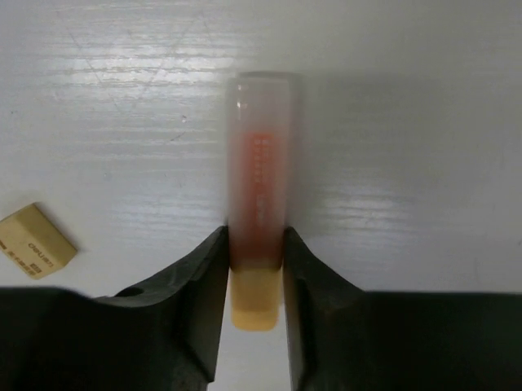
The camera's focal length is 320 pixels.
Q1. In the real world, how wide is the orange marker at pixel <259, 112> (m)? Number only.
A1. 0.023

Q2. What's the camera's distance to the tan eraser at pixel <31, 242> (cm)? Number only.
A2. 14.5

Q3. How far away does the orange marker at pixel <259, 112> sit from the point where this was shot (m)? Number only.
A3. 0.116

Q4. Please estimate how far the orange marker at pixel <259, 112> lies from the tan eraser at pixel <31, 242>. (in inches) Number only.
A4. 4.8

